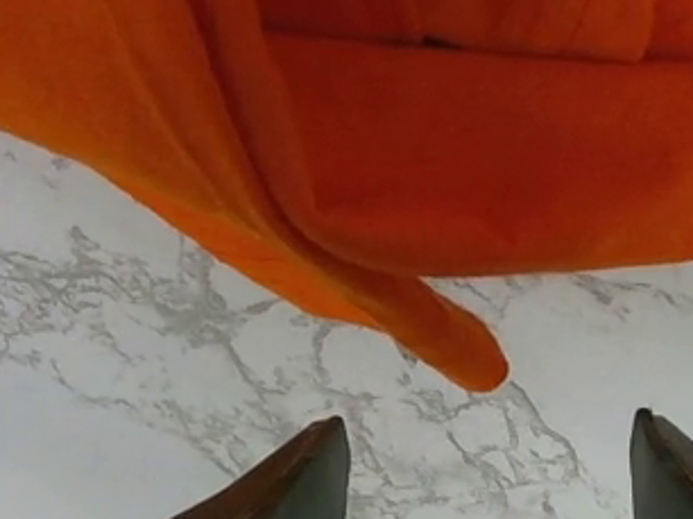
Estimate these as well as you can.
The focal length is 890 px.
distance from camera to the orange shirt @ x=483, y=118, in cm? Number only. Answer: 14
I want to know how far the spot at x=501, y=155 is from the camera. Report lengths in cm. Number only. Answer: 14
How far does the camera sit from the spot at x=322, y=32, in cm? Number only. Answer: 15
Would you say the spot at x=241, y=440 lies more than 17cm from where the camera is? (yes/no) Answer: yes
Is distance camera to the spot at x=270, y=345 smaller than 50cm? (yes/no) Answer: yes
